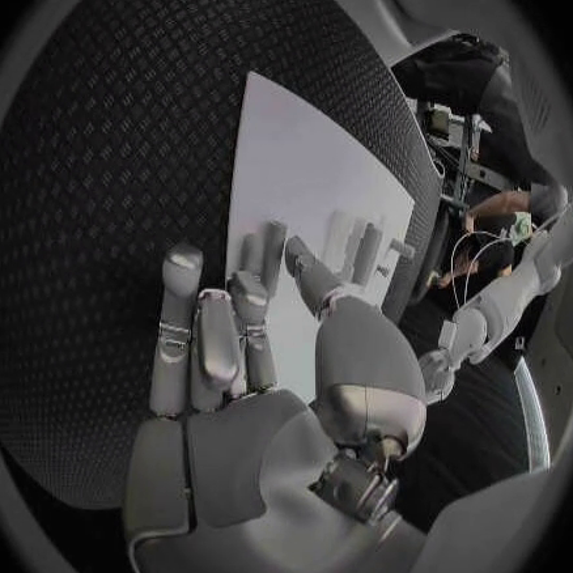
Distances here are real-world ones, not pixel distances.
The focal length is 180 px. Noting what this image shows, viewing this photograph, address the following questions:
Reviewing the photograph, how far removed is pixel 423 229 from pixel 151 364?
66.4 cm

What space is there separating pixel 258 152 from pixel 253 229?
1.77 inches

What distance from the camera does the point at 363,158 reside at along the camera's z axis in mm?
168

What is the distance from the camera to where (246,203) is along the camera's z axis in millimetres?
115

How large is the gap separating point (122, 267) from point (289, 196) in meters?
0.130

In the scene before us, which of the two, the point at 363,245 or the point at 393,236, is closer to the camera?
the point at 363,245

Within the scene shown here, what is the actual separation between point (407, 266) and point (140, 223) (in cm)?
57.1

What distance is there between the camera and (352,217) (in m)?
0.192

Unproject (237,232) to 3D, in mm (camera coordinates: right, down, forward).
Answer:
(-35, -31, 119)

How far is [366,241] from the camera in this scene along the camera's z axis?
18.5cm

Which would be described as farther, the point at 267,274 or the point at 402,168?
the point at 402,168

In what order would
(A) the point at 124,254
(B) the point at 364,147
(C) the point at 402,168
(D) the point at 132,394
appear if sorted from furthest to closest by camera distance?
(C) the point at 402,168 > (B) the point at 364,147 > (D) the point at 132,394 > (A) the point at 124,254

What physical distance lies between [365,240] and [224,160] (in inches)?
6.25

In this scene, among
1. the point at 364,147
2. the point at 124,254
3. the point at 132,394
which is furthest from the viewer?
the point at 364,147

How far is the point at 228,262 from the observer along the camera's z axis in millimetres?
123

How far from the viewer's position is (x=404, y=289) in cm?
52.6

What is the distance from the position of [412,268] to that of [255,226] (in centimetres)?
58.7

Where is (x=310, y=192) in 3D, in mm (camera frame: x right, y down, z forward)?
(22, -66, 145)

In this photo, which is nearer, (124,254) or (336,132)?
(124,254)

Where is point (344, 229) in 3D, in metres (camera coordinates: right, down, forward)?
(0.067, -0.052, 0.190)

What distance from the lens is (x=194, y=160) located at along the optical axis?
8.8 cm

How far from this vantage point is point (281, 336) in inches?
7.66

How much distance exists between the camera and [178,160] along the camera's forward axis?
8.3 centimetres
